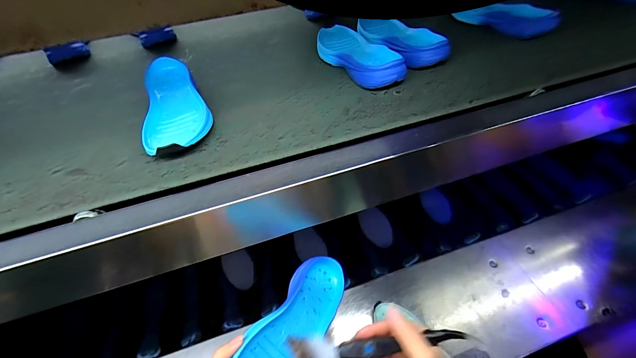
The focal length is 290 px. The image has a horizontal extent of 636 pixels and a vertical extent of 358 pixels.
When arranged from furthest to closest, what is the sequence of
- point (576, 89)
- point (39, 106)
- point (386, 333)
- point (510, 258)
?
point (510, 258) → point (39, 106) → point (576, 89) → point (386, 333)

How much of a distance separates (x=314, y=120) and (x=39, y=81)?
594 millimetres

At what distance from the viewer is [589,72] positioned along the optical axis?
468 millimetres

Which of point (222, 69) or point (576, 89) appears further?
point (222, 69)

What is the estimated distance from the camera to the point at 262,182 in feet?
1.137

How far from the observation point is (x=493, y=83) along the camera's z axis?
465mm

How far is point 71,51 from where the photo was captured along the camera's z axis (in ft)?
2.006

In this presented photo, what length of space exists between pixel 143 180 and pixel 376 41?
0.471 metres

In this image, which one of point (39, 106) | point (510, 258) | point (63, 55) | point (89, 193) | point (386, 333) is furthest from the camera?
point (510, 258)

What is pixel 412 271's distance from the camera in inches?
27.45

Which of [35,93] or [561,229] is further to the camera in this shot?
[561,229]

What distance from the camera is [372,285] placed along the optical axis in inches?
26.46

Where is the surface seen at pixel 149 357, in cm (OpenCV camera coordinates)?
(-36.8, 39.0, 62.5)

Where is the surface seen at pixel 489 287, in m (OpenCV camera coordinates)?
(0.396, 0.250, 0.657)

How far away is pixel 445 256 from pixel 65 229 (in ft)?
2.383

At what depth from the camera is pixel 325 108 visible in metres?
0.453

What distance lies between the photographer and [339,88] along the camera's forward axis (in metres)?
0.495

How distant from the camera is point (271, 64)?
1.898 feet

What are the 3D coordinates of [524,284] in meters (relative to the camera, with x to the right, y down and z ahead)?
(0.487, 0.248, 0.672)

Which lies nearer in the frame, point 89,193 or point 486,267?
point 89,193

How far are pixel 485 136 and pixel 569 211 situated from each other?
36.7 centimetres

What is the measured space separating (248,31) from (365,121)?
449 millimetres

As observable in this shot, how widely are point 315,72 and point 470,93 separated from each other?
0.269 meters
